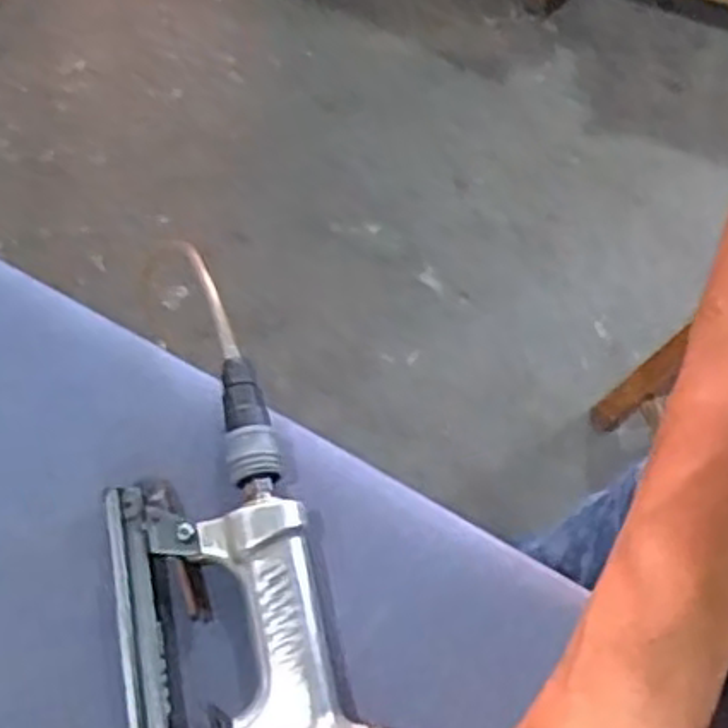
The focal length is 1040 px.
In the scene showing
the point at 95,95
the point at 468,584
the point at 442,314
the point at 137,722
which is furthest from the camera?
the point at 95,95

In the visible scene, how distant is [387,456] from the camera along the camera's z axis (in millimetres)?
1341

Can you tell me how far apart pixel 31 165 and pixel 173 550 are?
1.114 meters

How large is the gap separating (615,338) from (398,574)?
0.933 meters

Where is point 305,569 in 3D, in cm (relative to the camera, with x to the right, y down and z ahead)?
(-2.9, 10.3, 51.4)

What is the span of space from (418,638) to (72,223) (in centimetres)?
109.6

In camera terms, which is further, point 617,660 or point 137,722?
point 137,722

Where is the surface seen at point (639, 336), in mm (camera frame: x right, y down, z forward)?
(373, -37, 1406)

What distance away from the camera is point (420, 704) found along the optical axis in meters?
0.514

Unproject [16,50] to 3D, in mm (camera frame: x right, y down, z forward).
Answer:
(-535, -482, 1614)

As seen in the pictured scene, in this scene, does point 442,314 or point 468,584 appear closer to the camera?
point 468,584

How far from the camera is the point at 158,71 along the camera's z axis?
1567mm

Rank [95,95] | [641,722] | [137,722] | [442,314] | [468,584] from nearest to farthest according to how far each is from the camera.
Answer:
1. [641,722]
2. [137,722]
3. [468,584]
4. [442,314]
5. [95,95]

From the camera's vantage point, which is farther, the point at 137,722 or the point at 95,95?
the point at 95,95

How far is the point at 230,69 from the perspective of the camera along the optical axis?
1.590 meters

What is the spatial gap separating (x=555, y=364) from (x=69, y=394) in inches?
36.31

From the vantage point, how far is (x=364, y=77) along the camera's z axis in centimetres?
161.9

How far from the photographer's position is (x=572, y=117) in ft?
5.197

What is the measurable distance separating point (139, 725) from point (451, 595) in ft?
0.555

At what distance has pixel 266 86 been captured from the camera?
160.3cm

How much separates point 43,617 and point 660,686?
362 millimetres

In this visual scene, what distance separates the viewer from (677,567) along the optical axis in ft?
0.887

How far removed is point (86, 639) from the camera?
525 mm
